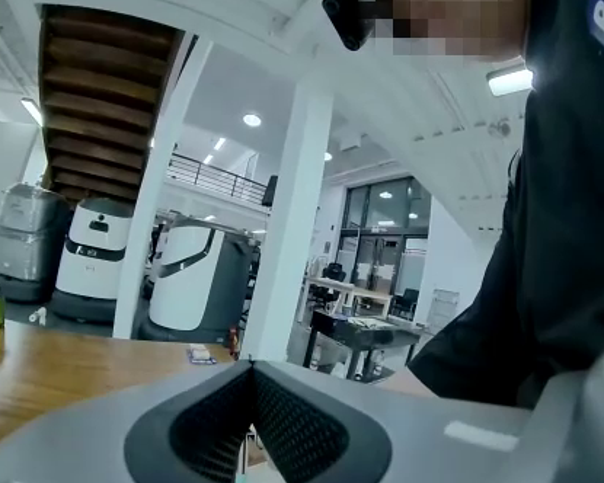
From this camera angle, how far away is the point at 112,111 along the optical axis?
1.406 m

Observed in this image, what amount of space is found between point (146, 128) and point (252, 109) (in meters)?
4.273

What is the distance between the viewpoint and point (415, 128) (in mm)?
2273

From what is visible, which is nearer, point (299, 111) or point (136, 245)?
point (136, 245)

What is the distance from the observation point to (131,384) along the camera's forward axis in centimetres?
40.6

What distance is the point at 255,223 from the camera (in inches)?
290.07

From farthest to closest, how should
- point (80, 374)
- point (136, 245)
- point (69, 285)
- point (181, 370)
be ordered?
point (69, 285)
point (136, 245)
point (181, 370)
point (80, 374)

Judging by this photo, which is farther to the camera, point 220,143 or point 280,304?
point 220,143

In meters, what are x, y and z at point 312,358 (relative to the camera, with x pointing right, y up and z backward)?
(0.115, -0.964, -1.699)

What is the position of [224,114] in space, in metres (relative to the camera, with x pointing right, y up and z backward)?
(-1.976, 3.581, -5.359)

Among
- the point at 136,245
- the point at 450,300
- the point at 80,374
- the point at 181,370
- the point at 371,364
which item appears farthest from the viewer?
the point at 450,300

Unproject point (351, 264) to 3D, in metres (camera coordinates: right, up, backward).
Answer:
(1.671, -0.744, -7.467)

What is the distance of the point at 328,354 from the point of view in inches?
68.27

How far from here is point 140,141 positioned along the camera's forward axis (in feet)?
5.777

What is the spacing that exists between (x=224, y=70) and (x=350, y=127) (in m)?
3.576

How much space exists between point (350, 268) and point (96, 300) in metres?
7.070

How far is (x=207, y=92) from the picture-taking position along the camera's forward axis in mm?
4482

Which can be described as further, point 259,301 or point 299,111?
point 299,111

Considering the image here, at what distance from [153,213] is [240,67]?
14.472 feet

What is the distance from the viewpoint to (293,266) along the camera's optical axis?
1.350 meters

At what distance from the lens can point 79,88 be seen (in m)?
1.106

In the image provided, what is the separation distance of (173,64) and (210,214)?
17.640 ft

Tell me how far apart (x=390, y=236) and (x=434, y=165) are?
4.182 m
